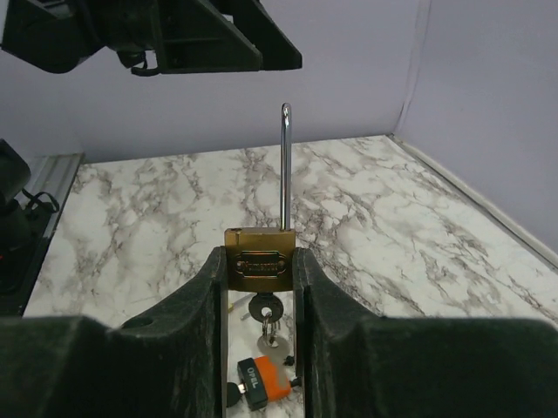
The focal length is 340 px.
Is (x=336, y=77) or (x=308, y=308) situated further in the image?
(x=336, y=77)

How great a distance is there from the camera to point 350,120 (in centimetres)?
85.1

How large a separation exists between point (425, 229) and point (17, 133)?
79.3 centimetres

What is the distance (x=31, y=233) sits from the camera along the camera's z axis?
19.96 inches

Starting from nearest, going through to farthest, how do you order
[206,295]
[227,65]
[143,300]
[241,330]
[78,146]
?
[241,330] → [206,295] → [227,65] → [143,300] → [78,146]

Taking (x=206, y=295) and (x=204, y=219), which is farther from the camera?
(x=204, y=219)

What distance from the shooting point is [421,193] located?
2.127 ft

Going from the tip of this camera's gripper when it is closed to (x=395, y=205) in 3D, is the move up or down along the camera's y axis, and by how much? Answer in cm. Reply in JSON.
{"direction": "up", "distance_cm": 2.8}

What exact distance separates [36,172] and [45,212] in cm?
16.6

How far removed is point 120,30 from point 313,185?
0.444m

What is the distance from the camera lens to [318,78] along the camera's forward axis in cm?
76.7

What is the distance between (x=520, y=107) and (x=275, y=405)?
2.138 ft

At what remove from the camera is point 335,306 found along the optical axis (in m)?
0.081

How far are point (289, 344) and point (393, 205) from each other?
613 mm

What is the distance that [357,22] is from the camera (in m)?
0.718

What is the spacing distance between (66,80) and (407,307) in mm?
710

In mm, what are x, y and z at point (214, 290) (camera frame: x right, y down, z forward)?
(-19, 23, 98)

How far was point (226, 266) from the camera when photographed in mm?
133

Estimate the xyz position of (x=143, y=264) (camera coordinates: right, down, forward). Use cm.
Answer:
(-19.2, 7.5, 47.8)

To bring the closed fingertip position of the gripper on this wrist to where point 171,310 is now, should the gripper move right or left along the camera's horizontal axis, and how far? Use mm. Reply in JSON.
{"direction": "left", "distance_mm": 18}

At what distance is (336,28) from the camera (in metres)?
0.714

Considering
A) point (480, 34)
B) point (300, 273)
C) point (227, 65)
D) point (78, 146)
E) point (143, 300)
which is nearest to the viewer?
point (300, 273)

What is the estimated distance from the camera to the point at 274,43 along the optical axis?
0.317m

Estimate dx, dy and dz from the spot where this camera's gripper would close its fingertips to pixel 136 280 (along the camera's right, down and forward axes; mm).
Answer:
(-185, 75, 305)

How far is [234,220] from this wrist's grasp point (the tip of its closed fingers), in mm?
420

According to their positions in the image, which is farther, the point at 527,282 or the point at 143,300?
the point at 527,282

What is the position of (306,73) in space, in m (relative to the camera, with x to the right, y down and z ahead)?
(0.057, -0.302, 0.754)
